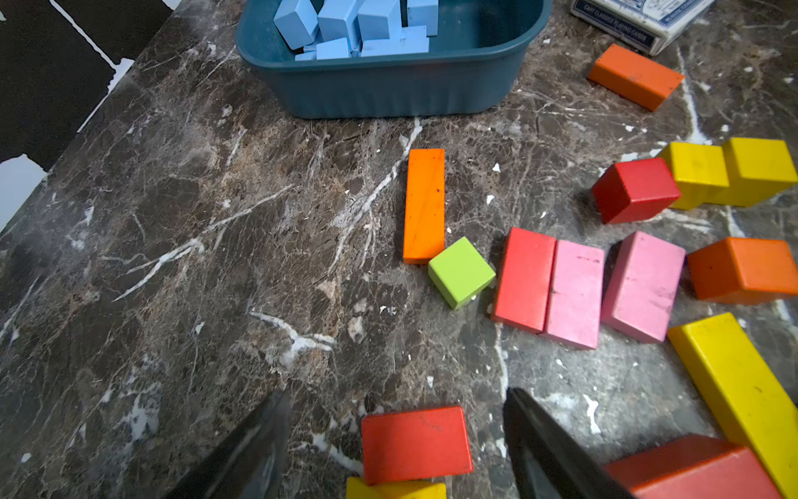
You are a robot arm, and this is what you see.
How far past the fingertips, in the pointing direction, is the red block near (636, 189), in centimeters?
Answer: 11.0 cm forward.
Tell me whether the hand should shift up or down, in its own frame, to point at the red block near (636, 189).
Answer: It's up in the gripper's frame.
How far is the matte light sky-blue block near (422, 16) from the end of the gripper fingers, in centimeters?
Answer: Close to 31.9 cm.
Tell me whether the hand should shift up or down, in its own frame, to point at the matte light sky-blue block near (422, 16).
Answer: Shift up.
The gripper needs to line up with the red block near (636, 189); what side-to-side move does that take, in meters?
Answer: Something like 0.155 m right.
